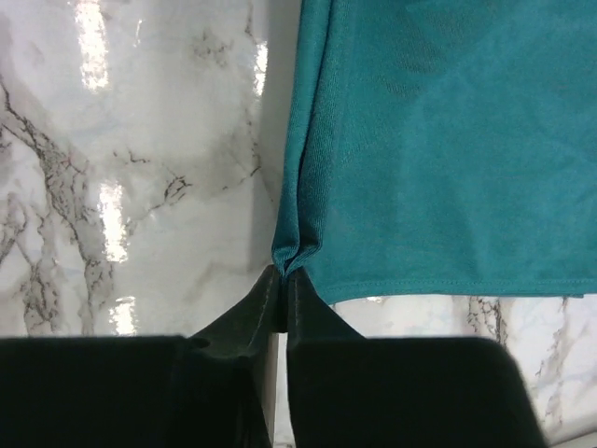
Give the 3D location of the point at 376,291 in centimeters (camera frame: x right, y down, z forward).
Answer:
(4.0, 3.5, 19.4)

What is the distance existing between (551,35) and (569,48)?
0.040 feet

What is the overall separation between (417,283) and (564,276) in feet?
0.322

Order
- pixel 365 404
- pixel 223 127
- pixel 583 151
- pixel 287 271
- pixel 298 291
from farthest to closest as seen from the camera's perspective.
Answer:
pixel 583 151 > pixel 223 127 > pixel 287 271 > pixel 298 291 > pixel 365 404

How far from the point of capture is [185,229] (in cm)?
16.8

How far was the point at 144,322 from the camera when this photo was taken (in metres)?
0.174

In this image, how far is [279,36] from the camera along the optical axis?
0.518 feet

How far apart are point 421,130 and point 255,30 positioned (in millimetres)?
89

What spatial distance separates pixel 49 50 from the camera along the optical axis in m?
0.141

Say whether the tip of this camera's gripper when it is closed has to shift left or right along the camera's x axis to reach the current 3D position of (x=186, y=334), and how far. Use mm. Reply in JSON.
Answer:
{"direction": "left", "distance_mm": 50}

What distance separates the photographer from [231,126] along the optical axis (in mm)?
162

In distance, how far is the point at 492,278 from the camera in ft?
0.681

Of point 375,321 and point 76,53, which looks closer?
point 76,53

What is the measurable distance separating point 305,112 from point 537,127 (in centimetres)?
12.6

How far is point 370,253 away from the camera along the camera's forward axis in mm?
189

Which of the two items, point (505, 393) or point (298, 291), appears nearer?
point (505, 393)

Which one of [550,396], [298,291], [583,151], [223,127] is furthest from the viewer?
[550,396]

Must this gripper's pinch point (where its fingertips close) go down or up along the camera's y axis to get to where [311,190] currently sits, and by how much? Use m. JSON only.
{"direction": "up", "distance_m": 0.035}

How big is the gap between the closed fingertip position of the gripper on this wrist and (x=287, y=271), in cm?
1.2

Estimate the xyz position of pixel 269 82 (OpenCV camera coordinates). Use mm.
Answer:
(-14, -63, 161)

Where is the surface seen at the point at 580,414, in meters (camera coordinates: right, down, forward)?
(0.200, 0.135, 0.259)

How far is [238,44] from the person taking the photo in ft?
0.509

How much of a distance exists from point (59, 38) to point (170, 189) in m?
0.070

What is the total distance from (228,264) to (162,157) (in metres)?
0.057

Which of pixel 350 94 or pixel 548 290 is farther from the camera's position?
pixel 548 290

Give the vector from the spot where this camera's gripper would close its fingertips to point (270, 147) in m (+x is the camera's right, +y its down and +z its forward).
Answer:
(-0.008, -0.056, 0.019)

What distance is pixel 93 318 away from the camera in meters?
0.168
